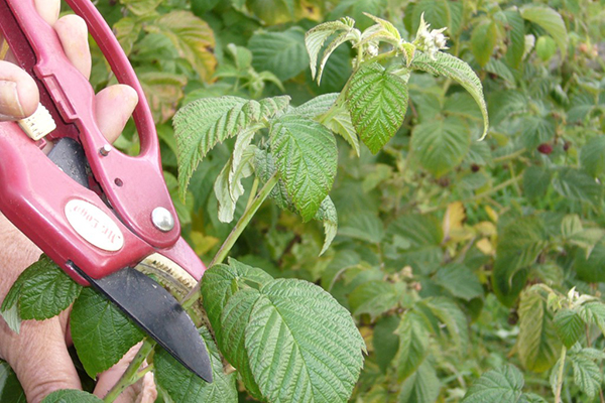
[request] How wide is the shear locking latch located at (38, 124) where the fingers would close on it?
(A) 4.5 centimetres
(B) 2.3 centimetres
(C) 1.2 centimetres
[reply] C
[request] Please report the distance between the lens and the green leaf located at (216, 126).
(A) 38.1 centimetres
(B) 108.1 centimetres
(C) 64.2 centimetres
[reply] A
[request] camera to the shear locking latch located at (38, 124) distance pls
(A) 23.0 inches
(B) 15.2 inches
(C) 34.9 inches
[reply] B
